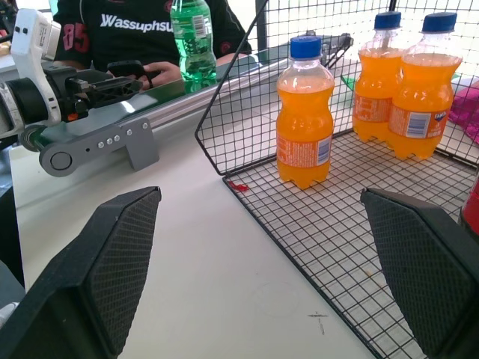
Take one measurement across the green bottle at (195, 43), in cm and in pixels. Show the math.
True size ~ 5.9 cm
Endpoints: (177, 46), (211, 41)
Size in the image = sqrt((211 - 177)**2 + (46 - 41)**2) = 34 px
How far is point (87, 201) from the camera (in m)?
0.38
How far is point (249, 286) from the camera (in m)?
0.25
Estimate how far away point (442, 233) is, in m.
0.07
